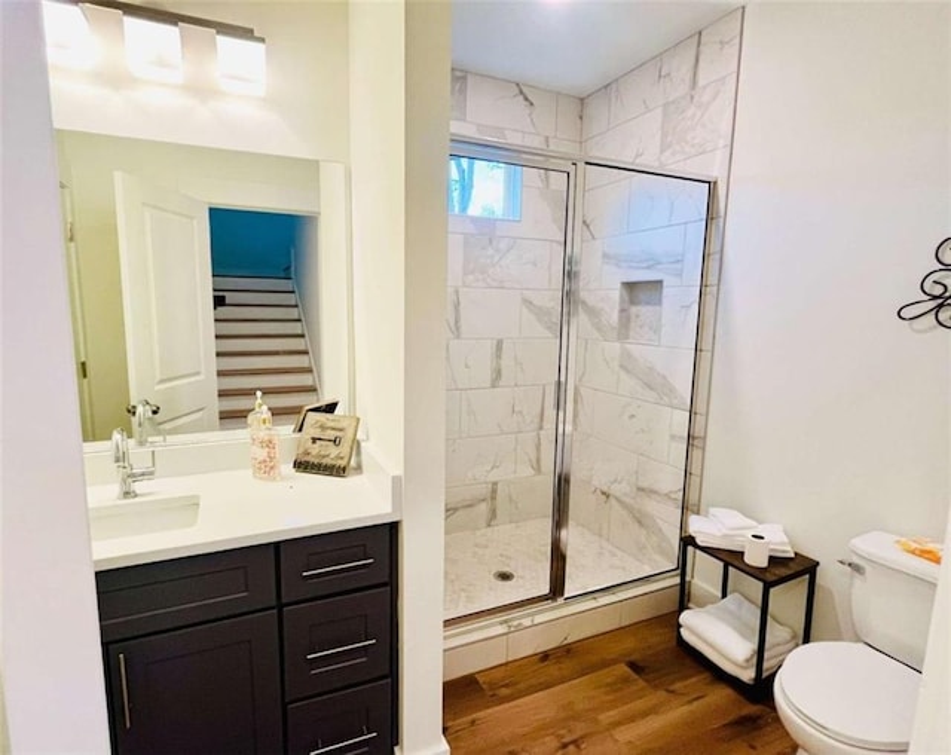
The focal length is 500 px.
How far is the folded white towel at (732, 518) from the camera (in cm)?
209.8
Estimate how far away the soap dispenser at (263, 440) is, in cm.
173.1
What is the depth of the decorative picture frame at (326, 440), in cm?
180.6
